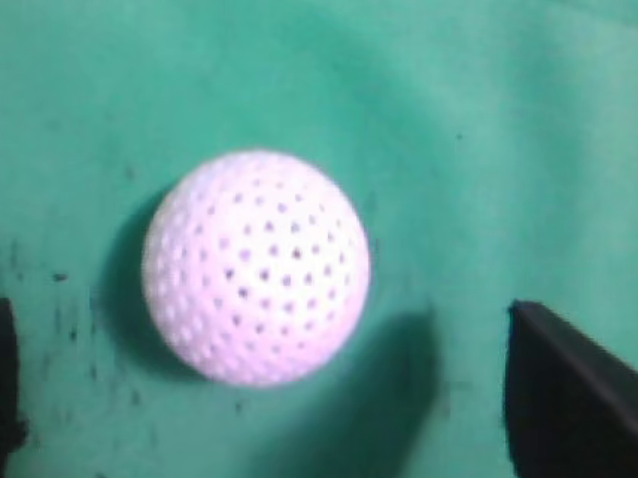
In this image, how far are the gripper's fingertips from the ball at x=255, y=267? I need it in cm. About 0.6 centimetres
